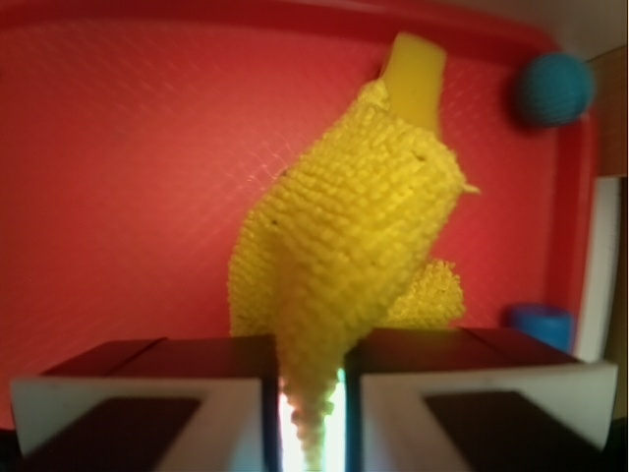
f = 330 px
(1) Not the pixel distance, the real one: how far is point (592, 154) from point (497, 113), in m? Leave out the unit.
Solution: 0.062
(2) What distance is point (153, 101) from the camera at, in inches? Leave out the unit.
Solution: 6.4
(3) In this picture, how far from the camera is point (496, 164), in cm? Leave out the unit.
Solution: 19.1
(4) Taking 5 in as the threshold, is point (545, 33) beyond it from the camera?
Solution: Yes
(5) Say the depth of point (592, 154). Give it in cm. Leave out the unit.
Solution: 17.8
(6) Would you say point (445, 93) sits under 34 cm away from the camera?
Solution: Yes
